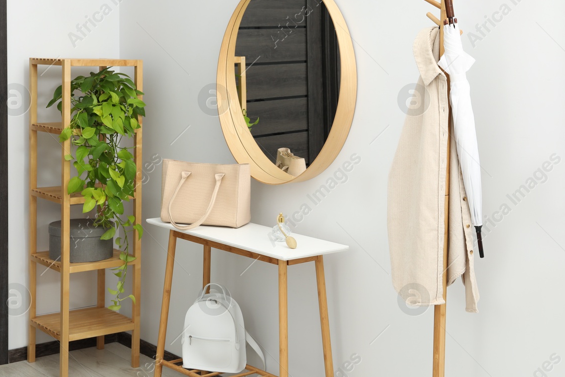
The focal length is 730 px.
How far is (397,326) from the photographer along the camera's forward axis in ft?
7.53

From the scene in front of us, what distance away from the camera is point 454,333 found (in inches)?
83.4

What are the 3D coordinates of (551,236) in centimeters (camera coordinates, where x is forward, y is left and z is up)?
(187, -70, -13)

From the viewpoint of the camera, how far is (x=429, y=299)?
5.96 feet

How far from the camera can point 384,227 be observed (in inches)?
91.4

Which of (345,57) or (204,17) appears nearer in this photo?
(345,57)

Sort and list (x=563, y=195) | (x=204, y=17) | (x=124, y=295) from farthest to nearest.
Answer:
(x=124, y=295) → (x=204, y=17) → (x=563, y=195)

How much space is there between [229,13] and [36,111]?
1.09 meters

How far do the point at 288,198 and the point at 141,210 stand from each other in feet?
3.25

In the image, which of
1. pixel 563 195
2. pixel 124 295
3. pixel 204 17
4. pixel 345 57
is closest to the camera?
pixel 563 195

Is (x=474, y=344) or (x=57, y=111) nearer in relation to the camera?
(x=474, y=344)

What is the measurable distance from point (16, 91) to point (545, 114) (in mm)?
2411

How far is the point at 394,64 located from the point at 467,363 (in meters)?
0.93

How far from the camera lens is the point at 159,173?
11.2 ft

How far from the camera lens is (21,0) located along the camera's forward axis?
11.0 ft

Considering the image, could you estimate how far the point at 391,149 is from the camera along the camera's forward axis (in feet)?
7.47

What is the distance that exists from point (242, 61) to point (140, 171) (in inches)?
32.7

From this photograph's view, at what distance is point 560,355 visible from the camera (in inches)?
72.8

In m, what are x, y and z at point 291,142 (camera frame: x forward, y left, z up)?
(2.62, -0.03, 0.17)

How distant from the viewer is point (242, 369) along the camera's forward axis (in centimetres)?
270

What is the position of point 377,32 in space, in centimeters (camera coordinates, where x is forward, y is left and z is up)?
(231, -30, 49)

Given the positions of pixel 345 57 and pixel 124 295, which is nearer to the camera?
pixel 345 57

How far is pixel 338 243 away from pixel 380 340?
1.16 feet
